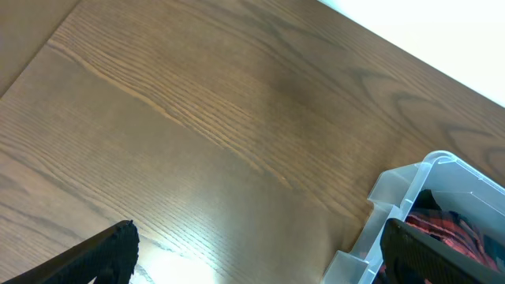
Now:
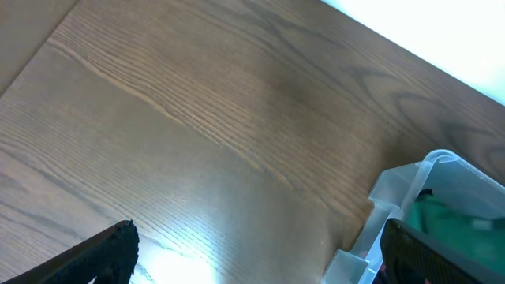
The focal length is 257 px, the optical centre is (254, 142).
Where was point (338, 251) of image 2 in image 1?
[338, 252]
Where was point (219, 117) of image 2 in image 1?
[219, 119]
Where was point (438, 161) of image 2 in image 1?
[437, 162]
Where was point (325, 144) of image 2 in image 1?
[324, 145]
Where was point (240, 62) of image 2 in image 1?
[239, 64]
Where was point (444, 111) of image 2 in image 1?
[443, 112]
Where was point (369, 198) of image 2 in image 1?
[369, 199]
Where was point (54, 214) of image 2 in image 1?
[53, 216]
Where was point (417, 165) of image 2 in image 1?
[416, 166]
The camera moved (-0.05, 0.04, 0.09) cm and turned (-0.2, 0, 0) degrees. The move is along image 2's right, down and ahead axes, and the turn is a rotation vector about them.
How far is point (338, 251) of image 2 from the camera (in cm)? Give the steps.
Same point in image 1: (338, 252)
Lens distortion: small
Corrected for the turn = (338, 252) rotated by (0.2, 0, 0) degrees = (338, 251)
Shift in x = 338 - 338 = 0 px, too small to triangulate
Depth by eye ≈ 43.5 cm
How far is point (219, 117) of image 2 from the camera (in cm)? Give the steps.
Same point in image 1: (219, 119)
Lens distortion: small
Corrected for the turn = (219, 119) rotated by (0.2, 0, 0) degrees = (219, 118)
Shift in y = 118 - 117 = 1 px, too small to triangulate
Depth by eye ≈ 46.0 cm
